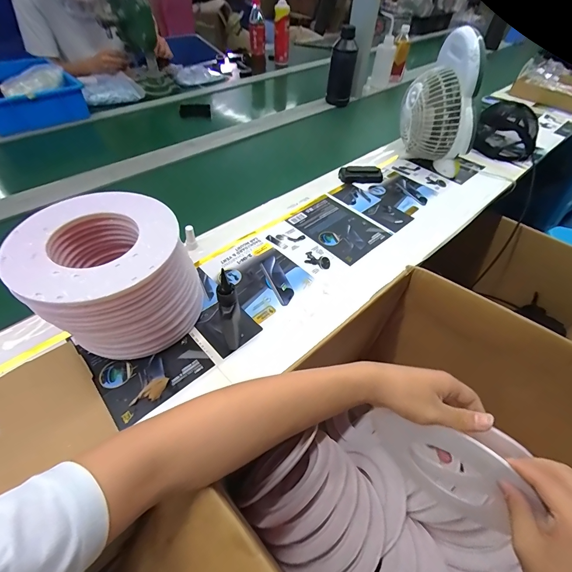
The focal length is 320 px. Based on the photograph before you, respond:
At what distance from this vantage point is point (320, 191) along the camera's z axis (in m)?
0.760

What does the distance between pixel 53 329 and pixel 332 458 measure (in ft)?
1.672

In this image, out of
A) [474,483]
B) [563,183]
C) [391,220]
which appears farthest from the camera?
[563,183]

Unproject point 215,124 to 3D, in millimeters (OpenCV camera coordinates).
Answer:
(-218, -497, 994)

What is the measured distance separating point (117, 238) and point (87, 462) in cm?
31.4

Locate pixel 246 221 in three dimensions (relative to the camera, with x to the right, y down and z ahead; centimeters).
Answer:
(-8.4, -13.9, 69.2)

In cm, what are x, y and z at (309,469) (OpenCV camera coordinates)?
(4.2, 32.6, 57.2)

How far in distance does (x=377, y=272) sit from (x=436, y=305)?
0.373 ft

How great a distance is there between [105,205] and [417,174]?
72.7cm

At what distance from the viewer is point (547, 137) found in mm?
958

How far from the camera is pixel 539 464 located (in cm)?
31.6

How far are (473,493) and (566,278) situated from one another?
2.263 ft

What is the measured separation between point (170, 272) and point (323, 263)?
29.9cm

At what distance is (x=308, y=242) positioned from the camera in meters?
0.650

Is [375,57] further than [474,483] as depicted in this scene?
Yes

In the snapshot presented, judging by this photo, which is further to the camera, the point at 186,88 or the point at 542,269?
the point at 186,88

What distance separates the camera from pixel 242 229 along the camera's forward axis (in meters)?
0.676

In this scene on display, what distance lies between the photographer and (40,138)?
3.524 ft

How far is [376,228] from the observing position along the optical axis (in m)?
0.688

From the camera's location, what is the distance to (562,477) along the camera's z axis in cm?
29.7

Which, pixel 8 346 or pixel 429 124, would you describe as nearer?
pixel 8 346

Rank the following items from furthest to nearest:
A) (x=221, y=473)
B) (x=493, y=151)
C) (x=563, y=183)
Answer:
1. (x=563, y=183)
2. (x=493, y=151)
3. (x=221, y=473)

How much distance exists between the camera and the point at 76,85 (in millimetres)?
898
